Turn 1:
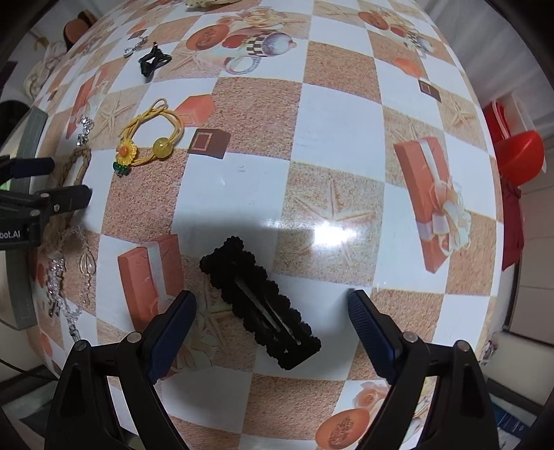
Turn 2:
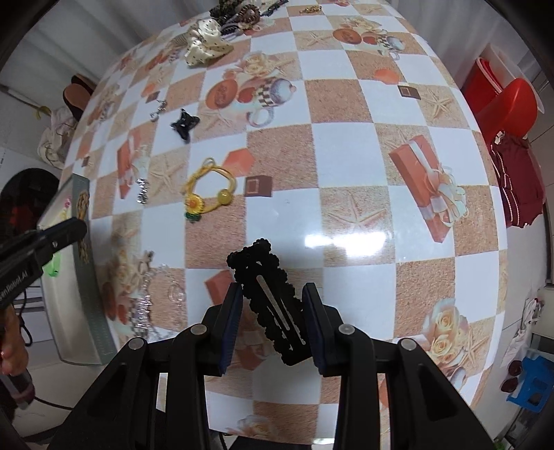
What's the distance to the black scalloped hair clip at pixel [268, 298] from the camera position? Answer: 12.1 cm
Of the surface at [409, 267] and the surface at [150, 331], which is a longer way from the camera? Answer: the surface at [150, 331]
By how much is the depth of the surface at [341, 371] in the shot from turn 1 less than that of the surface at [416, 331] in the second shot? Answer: 2.9 cm
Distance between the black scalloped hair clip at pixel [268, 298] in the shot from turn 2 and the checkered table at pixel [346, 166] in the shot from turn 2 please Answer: 12.7 cm
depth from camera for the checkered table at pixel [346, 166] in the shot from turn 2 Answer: 17.0 cm
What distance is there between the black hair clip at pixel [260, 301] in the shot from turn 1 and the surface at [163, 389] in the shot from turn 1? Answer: 10.7 cm
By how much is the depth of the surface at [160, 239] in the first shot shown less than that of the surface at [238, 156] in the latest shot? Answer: 7.3 cm
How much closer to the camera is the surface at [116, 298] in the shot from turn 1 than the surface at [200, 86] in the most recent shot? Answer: 10.1 cm
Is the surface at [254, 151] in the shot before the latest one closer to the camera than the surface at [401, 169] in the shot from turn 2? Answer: yes
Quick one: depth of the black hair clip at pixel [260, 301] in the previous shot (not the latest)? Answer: 11.2 cm
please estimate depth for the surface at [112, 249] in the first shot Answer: 11.9 cm
